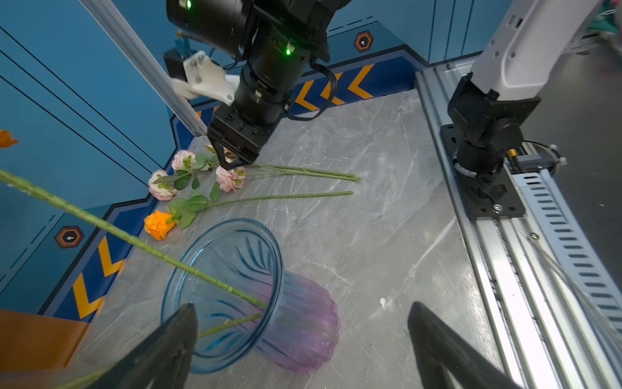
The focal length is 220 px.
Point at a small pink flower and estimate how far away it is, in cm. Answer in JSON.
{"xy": [230, 179], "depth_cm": 51.8}
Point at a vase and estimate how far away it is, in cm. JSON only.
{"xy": [234, 253], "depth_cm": 19.8}
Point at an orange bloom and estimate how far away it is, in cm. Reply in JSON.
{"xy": [156, 226], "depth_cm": 50.6}
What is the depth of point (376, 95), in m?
0.642
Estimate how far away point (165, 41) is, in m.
0.600
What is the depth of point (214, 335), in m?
0.168
